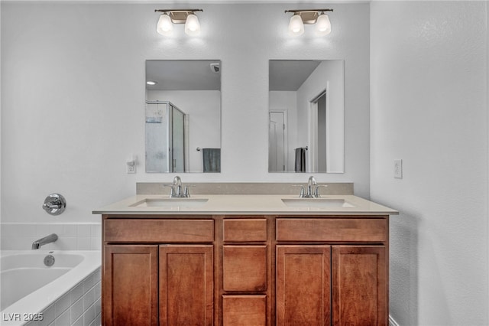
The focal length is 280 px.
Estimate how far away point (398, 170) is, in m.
1.727
